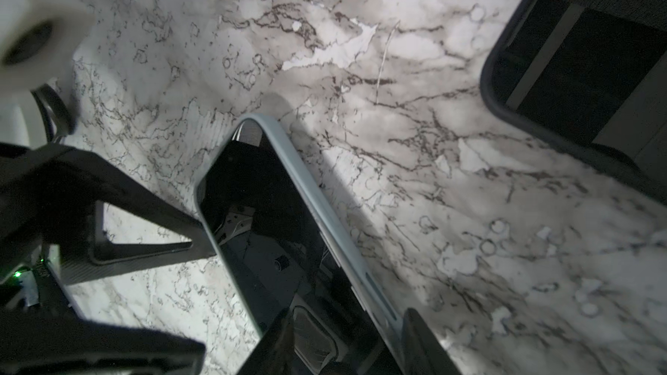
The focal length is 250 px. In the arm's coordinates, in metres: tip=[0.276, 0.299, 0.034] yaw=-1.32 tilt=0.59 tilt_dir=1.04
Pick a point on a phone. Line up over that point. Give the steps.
Phone: at (287, 251)
Where the gripper would land: (356, 310)
Error right in the image ≈ -0.037 m
Error up in the image ≈ 0.018 m
Image right, in the arm's axes = (cos(yaw), sin(yaw)) = (cos(-1.32), sin(-1.32)) = (0.248, -0.969)
Image up, in the arm's axes = (-sin(yaw), cos(yaw)) = (0.969, 0.248)
Move = error right × image right + error up × image up = -0.037 × (0.248, -0.969) + 0.018 × (0.969, 0.248) = (0.008, 0.040) m
Goal = tip + move = (0.276, 0.299) + (0.008, 0.040) = (0.284, 0.339) m
Distance to move = √(0.008² + 0.040²) = 0.041 m
Lined up before the move (within 0.02 m)? 0.041 ≥ 0.02, so no
